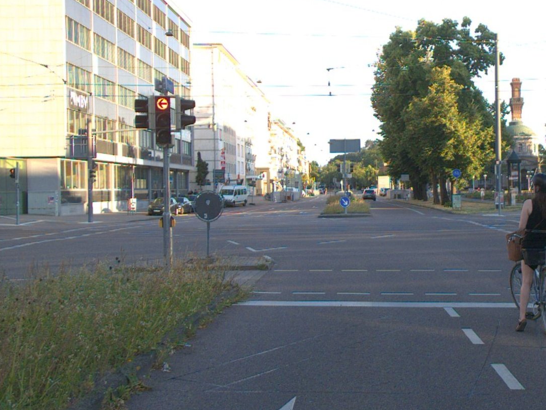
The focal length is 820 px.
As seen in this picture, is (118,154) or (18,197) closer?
(18,197)

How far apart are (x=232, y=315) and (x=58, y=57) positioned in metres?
54.5

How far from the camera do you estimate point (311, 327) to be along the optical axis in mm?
9502

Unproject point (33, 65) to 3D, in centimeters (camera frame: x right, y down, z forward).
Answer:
(-1731, -963, 6150)

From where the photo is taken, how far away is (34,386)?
18.7 feet

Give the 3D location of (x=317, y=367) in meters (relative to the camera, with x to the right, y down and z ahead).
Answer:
(0.40, 1.37, 7.28)

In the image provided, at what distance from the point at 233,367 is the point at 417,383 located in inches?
65.6

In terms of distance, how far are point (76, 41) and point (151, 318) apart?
60.1 metres

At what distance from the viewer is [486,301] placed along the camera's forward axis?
11.6 m

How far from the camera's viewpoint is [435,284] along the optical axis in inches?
548

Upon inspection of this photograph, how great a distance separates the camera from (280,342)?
8.50m

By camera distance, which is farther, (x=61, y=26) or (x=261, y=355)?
(x=61, y=26)

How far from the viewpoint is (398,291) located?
42.9 ft

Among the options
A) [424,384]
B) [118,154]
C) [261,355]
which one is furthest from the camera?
[118,154]

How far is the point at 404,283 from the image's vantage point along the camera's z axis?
46.6 ft

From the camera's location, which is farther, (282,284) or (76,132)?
(76,132)

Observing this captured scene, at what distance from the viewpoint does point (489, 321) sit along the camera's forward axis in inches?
386

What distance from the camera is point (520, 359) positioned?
7461 mm

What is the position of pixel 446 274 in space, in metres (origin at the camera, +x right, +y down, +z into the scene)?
(3.40, 1.29, 15.74)

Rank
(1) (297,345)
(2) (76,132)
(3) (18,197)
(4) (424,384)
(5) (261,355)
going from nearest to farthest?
(4) (424,384)
(5) (261,355)
(1) (297,345)
(3) (18,197)
(2) (76,132)

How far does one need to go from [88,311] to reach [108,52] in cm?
6715

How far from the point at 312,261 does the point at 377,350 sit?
35.7 feet

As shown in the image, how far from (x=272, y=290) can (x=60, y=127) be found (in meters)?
51.1
